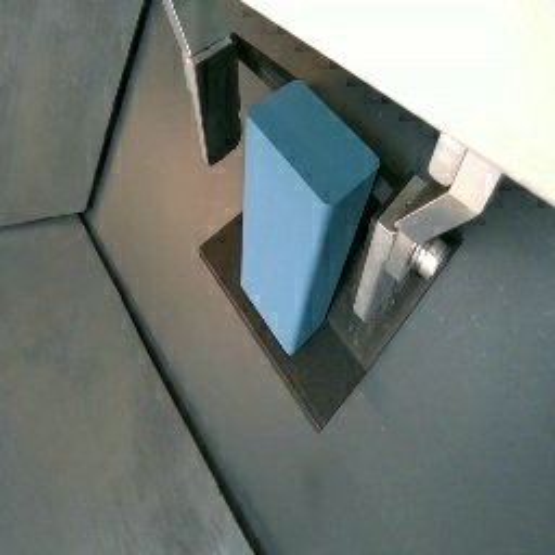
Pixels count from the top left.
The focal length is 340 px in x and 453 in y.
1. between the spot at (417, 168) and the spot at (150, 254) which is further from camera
spot at (150, 254)
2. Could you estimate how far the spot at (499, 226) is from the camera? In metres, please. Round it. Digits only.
0.17
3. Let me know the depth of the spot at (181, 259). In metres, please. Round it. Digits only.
0.30
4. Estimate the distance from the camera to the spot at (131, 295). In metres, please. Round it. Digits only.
0.34
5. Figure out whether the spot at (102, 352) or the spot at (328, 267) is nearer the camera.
spot at (328, 267)
